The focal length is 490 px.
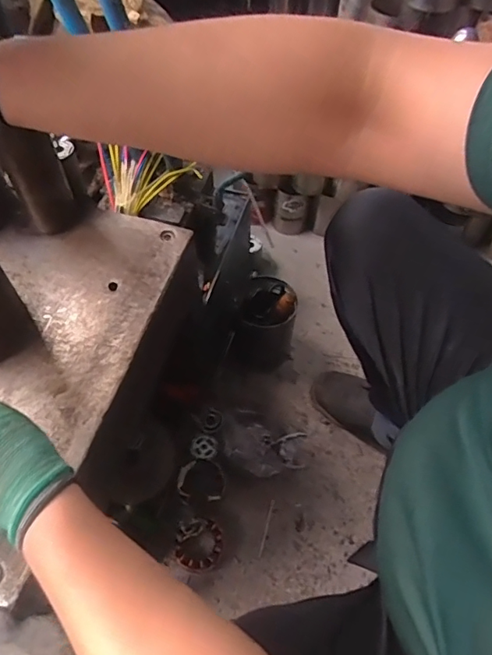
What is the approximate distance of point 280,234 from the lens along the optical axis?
1260 millimetres

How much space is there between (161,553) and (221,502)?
0.128m

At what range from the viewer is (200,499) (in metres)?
0.852

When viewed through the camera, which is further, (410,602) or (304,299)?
(304,299)

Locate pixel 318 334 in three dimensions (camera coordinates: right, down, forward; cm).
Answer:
(16.0, 1.7, 109.7)

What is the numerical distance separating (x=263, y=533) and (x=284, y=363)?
0.340m

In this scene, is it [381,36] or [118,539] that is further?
[118,539]

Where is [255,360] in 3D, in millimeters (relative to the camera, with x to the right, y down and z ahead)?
(19, 71, 1030)

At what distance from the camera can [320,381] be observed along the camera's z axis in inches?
38.41

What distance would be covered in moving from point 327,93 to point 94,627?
0.361 meters

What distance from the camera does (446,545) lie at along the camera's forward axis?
33.0cm

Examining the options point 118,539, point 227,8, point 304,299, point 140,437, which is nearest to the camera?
point 118,539

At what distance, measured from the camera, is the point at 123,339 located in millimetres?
563

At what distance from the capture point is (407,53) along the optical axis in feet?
0.983

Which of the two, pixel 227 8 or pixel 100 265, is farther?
pixel 227 8

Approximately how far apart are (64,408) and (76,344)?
7.8 centimetres

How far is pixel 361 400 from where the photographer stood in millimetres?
946

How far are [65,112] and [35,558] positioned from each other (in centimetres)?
30.1

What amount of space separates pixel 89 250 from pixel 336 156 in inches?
15.67

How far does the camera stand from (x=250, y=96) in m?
0.313

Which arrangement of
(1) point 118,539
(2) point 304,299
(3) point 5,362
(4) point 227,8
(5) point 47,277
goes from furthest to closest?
(4) point 227,8
(2) point 304,299
(5) point 47,277
(3) point 5,362
(1) point 118,539

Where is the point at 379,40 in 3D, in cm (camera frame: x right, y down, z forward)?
(8.1, -17.5, 30.2)

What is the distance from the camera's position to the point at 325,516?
87.8 centimetres
